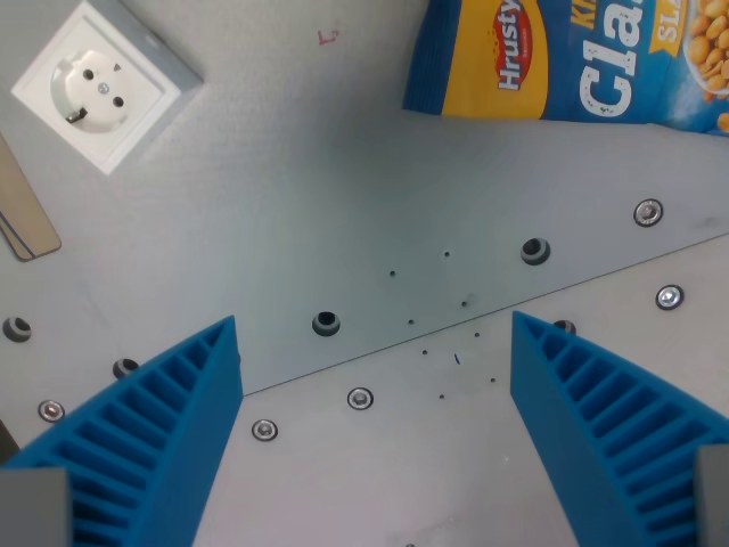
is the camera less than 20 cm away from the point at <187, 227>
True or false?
False.
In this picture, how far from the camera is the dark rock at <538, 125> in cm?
This photo doesn't show any dark rock.
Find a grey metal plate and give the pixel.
<342, 182>
